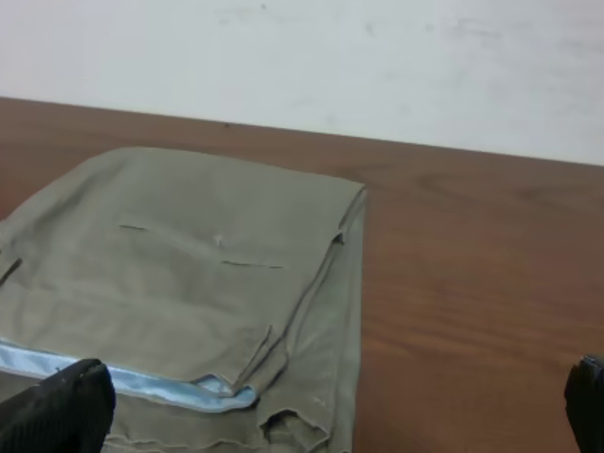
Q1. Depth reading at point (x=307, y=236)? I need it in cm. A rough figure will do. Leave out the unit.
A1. 37

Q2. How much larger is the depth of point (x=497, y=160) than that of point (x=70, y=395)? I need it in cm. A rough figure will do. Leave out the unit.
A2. 49

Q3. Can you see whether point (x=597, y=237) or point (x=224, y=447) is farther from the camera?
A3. point (x=597, y=237)

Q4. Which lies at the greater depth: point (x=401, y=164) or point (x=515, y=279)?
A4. point (x=401, y=164)

